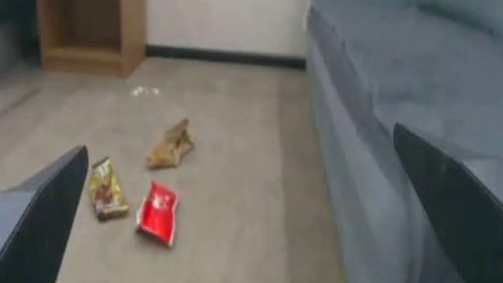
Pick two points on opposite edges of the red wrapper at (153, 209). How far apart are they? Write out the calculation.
Real size ~ 8.1 cm
Endpoints: (141, 203), (175, 220)
Size in pixels = sqrt((175 - 141)**2 + (220 - 203)**2) = 38 px
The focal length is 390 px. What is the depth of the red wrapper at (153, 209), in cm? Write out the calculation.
Depth = focal length * real size / size in pixels = 390 * 8.1 / 38 = 83.1 cm
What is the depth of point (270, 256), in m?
0.805
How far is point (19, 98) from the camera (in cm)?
148.4
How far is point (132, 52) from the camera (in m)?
1.822
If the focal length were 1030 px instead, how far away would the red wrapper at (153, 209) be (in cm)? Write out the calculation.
Depth = focal length * real size / size in pixels = 1030 * 8.1 / 38 = 219.6 cm
